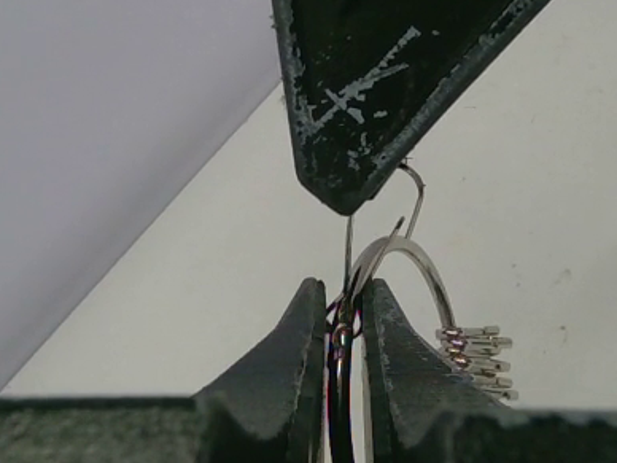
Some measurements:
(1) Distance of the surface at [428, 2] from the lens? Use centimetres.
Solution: about 9.2 cm
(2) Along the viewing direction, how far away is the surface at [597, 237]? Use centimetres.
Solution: about 42.3 cm
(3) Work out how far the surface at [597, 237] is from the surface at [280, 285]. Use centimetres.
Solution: about 27.6 cm
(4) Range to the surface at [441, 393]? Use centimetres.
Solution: about 8.0 cm
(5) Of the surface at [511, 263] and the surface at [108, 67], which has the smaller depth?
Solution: the surface at [511, 263]
